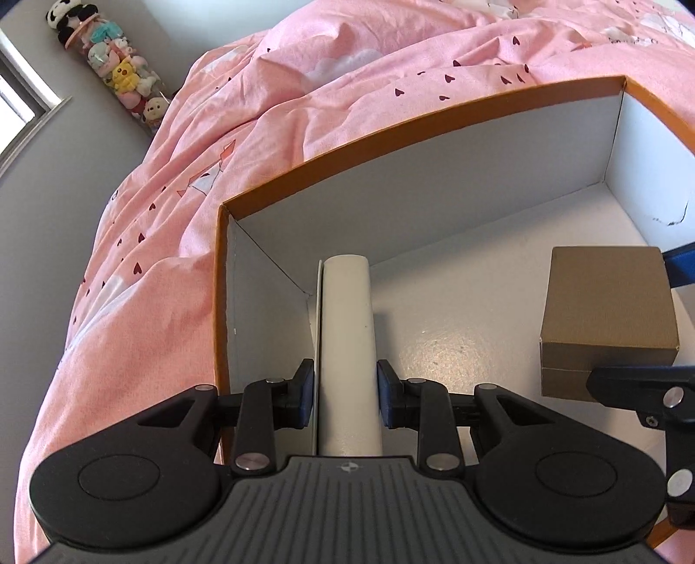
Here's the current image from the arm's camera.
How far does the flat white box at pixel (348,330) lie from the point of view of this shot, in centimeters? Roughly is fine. Around 15 centimeters
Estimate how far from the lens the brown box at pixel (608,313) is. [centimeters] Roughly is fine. Around 9 centimeters
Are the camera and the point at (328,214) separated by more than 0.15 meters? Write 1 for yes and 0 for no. 1
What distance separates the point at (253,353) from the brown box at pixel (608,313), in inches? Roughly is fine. Around 6 inches
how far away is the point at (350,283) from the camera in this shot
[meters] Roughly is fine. Around 0.17 meters
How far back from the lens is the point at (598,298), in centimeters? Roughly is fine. Around 10 centimeters
